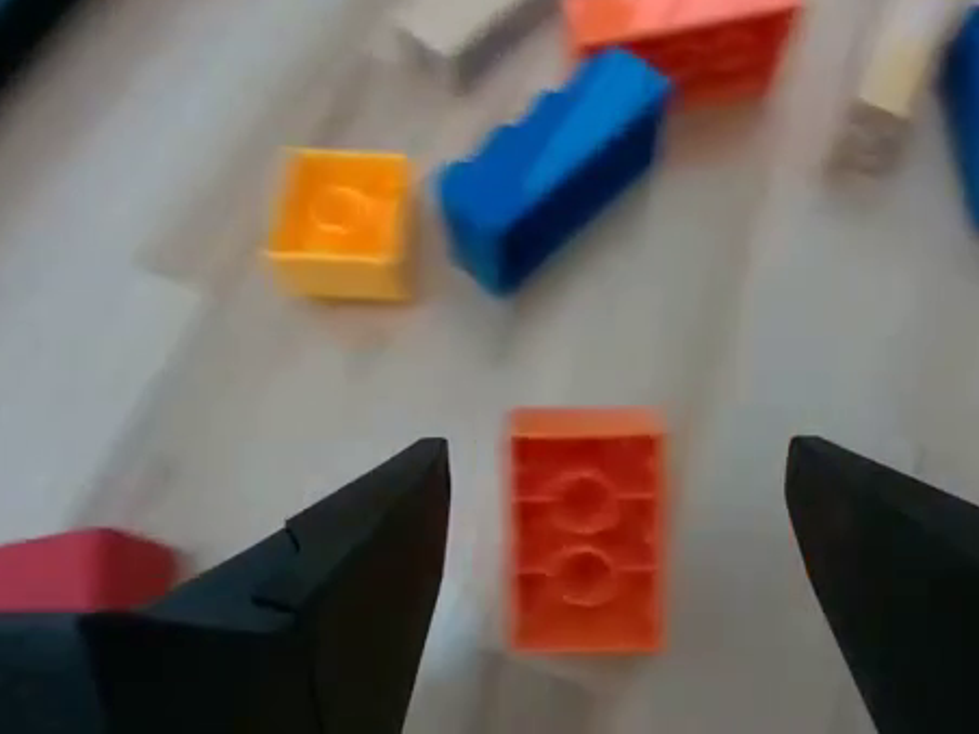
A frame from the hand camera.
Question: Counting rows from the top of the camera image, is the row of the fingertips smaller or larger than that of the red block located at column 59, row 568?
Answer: The row number is smaller for the fingertips.

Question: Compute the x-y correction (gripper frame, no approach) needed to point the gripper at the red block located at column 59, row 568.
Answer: Aligning the claw with the red block located at column 59, row 568 in the tool frame takes 10 centimetres to the left and 3 centimetres down.

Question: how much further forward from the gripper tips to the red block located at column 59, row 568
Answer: Along the tool axis, the red block located at column 59, row 568 sits beyond the tool tip by 1 centimetre.

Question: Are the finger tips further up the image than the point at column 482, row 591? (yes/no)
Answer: Yes.

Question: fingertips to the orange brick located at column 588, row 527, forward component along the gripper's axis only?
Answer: The fingertips would draw even with the orange brick located at column 588, row 527 after a forward move of 2 centimetres.

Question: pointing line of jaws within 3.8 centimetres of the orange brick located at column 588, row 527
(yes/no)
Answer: Yes

